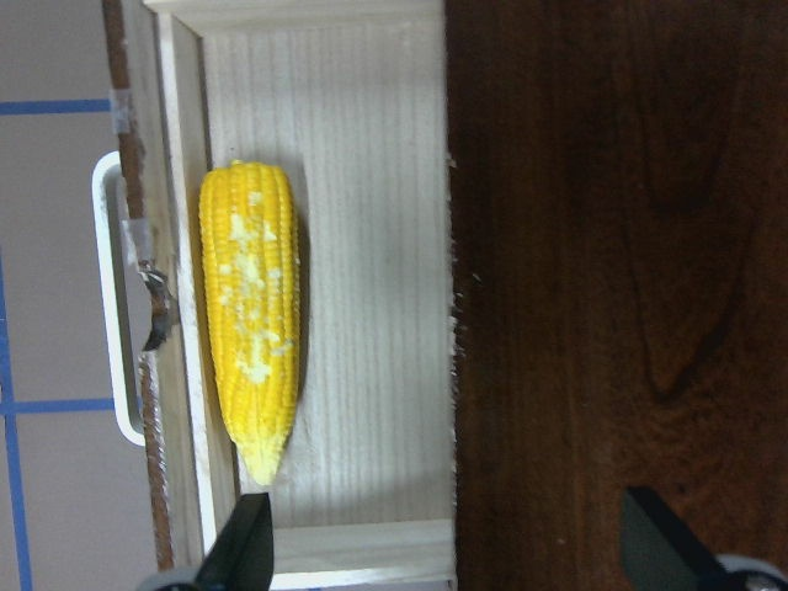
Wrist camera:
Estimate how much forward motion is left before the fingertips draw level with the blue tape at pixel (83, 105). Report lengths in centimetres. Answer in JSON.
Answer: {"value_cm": 30.5}
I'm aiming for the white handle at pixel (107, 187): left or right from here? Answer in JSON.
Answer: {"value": "left"}
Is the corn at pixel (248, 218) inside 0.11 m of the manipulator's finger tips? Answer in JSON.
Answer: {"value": false}
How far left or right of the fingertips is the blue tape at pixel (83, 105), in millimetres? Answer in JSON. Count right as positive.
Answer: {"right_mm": -261}
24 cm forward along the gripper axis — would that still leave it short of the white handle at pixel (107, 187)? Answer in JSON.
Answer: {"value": false}
